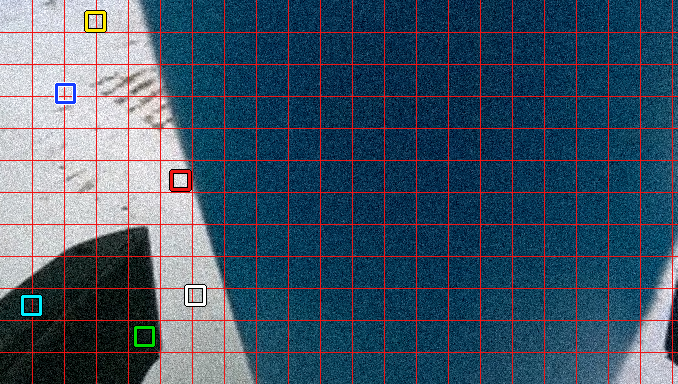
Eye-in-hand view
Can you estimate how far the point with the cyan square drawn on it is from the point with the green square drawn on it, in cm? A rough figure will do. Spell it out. Two centimetres
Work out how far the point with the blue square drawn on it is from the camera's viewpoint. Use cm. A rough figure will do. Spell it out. Twenty-seven centimetres
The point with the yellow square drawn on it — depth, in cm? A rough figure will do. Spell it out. Thirty-three centimetres
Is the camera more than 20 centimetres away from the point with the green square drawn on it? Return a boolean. False
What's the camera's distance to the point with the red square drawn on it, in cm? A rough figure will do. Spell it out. Twenty-two centimetres
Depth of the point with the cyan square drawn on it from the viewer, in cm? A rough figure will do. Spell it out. Seven centimetres
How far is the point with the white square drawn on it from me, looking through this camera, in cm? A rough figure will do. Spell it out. Seventeen centimetres
